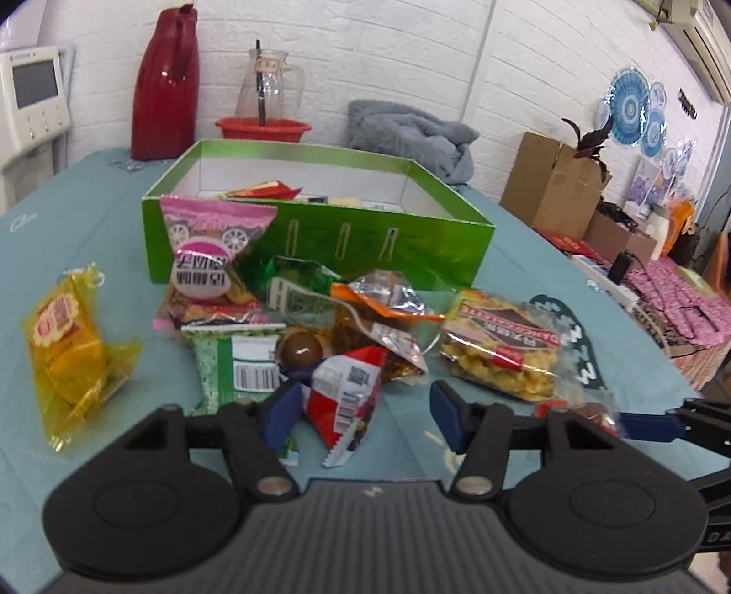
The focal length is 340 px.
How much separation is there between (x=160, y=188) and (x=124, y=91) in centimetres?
57.6

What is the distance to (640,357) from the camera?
0.292m

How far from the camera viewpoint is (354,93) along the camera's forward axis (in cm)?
64.4

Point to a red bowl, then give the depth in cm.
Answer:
(262,128), 48.4 cm

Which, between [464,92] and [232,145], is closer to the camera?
[232,145]

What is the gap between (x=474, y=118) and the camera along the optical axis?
747 millimetres

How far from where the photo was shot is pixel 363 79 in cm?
62.8

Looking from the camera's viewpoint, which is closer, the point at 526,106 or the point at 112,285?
the point at 112,285

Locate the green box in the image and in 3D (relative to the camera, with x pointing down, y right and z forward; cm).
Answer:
(320,238), at (-4.6, -4.0, 23.6)

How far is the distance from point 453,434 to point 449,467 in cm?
7.2

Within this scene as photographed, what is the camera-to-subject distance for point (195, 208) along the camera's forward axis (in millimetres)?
188

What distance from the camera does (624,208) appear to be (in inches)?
43.13

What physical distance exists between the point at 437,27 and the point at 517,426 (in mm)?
835

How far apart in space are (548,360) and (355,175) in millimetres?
325

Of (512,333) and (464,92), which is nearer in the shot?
(512,333)

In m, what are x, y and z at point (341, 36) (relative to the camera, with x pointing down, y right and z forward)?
(-0.563, -0.073, 0.552)

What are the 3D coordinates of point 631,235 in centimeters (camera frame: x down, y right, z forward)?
(-20.0, 74.1, 77.3)

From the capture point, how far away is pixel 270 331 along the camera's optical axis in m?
0.176

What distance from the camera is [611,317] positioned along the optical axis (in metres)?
0.351
